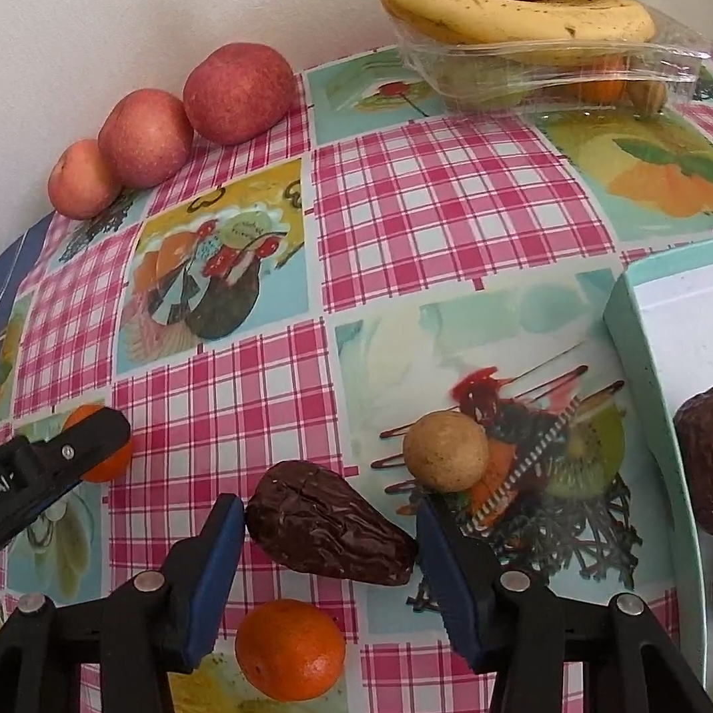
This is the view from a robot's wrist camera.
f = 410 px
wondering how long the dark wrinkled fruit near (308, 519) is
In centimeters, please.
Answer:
5.3
